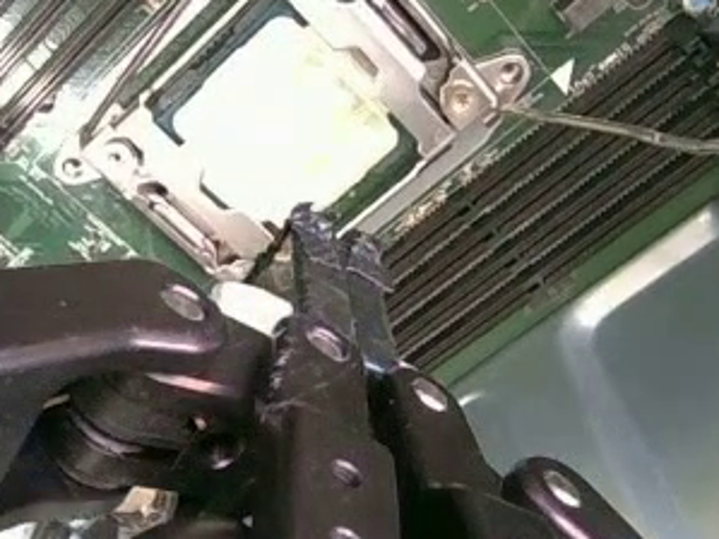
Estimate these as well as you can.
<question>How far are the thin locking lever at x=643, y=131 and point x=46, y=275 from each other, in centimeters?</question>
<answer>17.5 cm</answer>
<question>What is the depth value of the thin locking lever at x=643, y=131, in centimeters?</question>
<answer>24.0 cm</answer>
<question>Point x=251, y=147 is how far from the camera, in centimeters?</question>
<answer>23.0 cm</answer>
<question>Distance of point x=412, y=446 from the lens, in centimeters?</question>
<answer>11.3 cm</answer>
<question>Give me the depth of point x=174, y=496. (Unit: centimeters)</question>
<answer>12.1 cm</answer>
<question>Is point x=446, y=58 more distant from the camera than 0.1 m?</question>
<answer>yep</answer>
